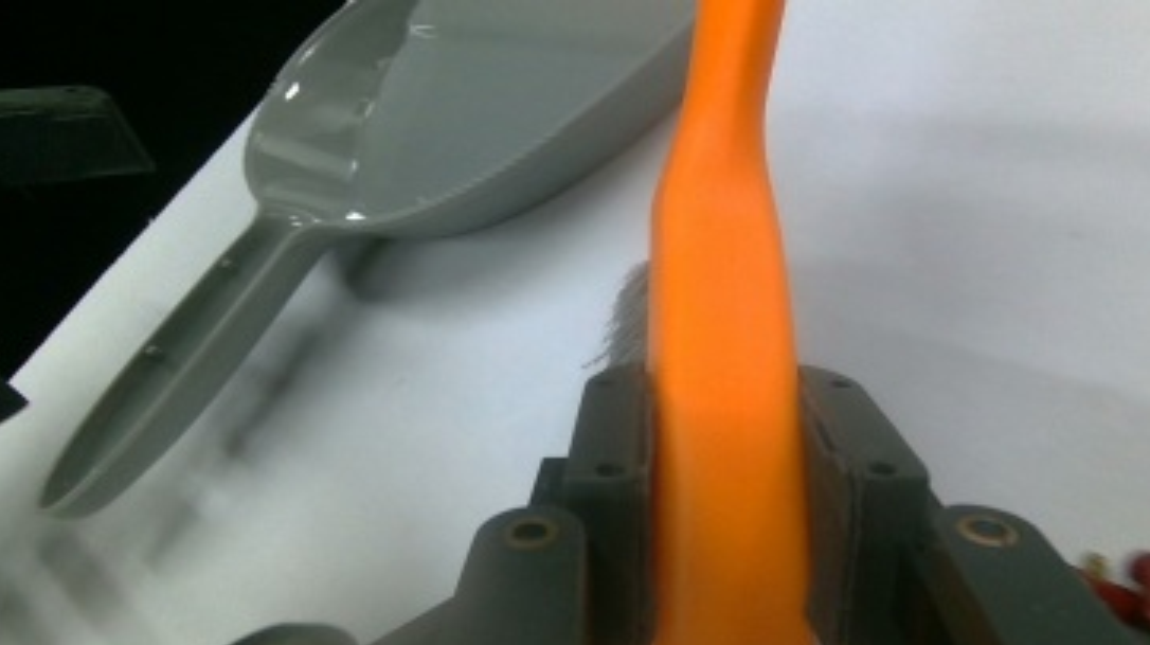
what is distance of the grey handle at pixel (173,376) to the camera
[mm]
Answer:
~201mm
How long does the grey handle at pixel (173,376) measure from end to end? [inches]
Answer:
~4.0in
